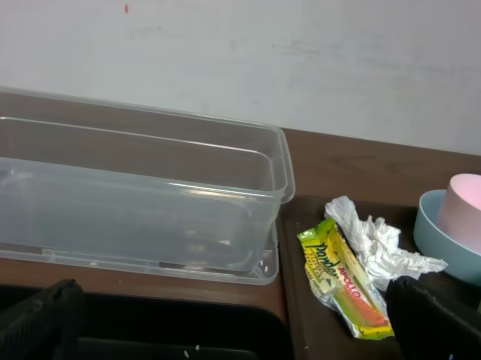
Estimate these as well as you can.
Input: How far must the fingertips go to be at the white tissue at <388, 263> (centimeters)?
Output: about 27.1 cm
Input: Estimate the left/right move needed to align the gripper with the small light-blue bowl at <470, 268>. [centimeters]
Output: right: 22.9 cm
Input: Identify whether the snack wrapper at <344, 289> is left or right of the gripper in the image.
Output: right
Input: what's the forward distance to the snack wrapper at <344, 289> from the fingertips along the approach axis
[centimeters]
Output: about 15.3 cm
